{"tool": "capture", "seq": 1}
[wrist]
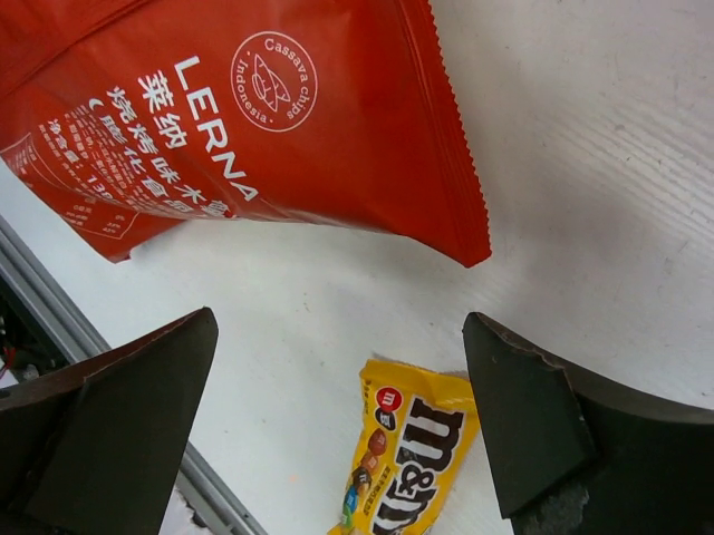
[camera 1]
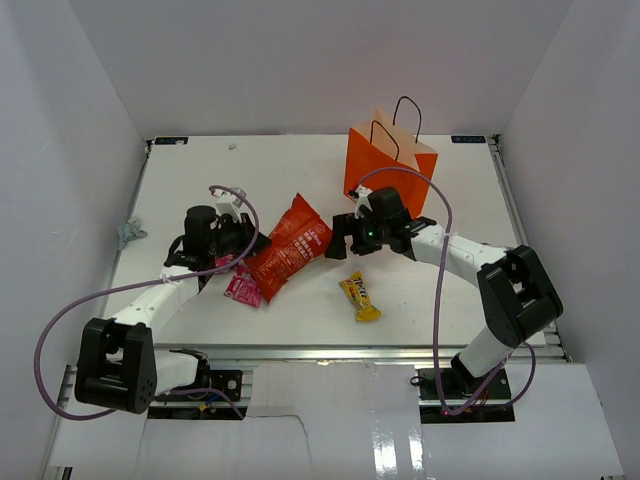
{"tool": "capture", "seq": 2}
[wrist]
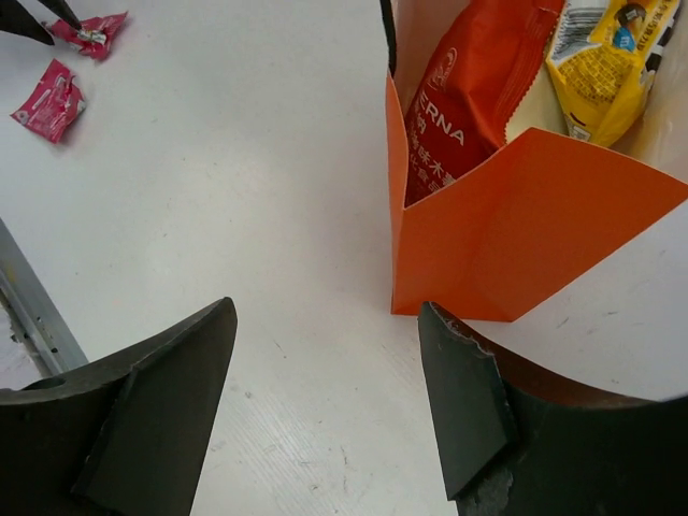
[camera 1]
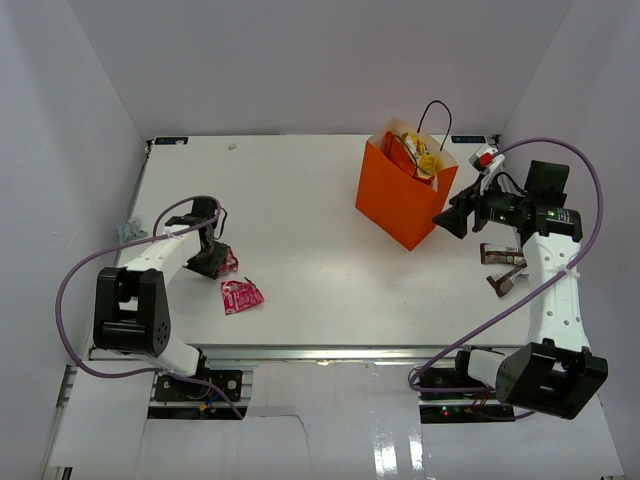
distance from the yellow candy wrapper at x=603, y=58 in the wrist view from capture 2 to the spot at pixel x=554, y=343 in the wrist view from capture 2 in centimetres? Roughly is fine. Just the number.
26
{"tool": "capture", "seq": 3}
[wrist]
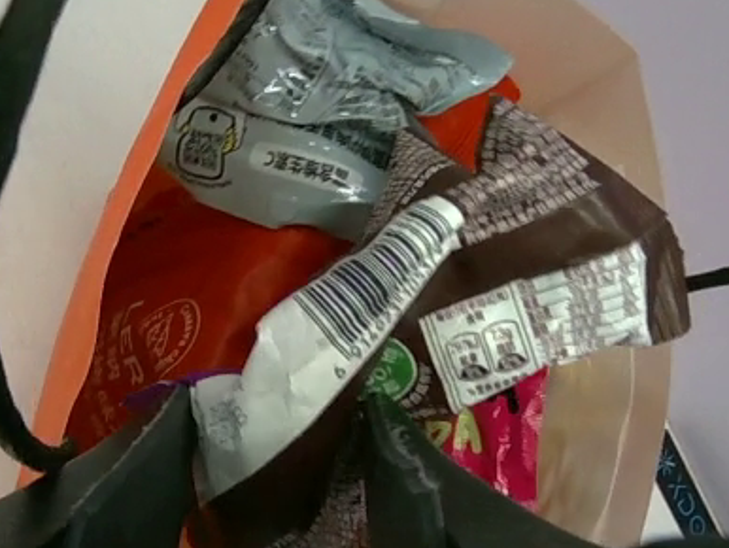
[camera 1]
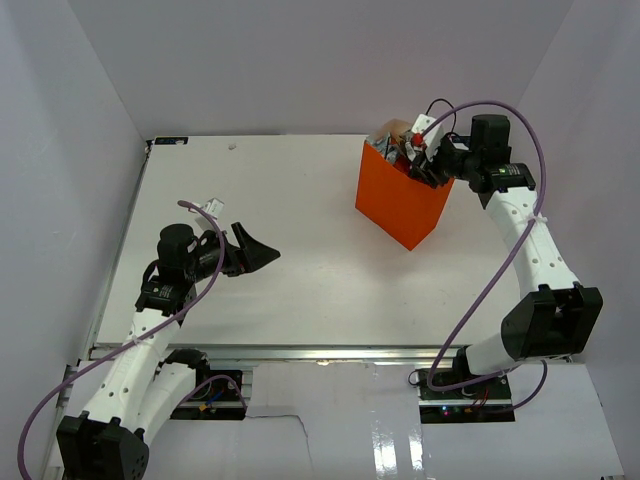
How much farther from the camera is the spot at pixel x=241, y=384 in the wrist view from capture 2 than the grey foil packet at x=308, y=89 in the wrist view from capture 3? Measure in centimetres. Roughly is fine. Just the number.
20
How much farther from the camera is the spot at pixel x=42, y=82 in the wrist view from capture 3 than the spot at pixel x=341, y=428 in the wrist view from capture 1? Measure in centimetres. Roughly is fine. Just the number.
15
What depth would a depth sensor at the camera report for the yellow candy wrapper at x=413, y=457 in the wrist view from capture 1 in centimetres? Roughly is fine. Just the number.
20
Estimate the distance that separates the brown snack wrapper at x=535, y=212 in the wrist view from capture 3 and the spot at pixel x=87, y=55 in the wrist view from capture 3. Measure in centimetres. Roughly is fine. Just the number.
35
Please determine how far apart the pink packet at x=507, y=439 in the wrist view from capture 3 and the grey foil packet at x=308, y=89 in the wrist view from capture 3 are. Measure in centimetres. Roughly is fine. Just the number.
10
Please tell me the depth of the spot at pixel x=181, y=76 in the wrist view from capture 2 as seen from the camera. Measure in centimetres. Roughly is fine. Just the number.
50
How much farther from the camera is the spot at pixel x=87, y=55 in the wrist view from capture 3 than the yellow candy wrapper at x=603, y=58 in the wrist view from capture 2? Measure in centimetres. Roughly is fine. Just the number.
23
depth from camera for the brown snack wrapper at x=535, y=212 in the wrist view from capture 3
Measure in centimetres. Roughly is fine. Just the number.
15
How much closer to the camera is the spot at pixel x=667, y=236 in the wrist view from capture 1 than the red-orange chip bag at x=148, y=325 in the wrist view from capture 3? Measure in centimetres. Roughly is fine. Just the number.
4
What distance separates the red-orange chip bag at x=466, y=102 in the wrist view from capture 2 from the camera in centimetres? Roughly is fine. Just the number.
19
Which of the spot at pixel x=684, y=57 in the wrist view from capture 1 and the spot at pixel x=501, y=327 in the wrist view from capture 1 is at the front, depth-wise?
spot at pixel x=501, y=327 in the wrist view from capture 1
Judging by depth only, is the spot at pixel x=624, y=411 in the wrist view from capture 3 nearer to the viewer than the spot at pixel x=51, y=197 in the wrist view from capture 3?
Yes.
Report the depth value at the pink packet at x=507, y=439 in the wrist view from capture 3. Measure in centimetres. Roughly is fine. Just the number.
19
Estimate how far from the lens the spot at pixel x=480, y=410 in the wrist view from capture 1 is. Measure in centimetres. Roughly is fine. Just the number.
13
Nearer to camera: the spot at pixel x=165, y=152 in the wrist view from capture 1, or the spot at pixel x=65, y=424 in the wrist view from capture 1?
spot at pixel x=65, y=424 in the wrist view from capture 1
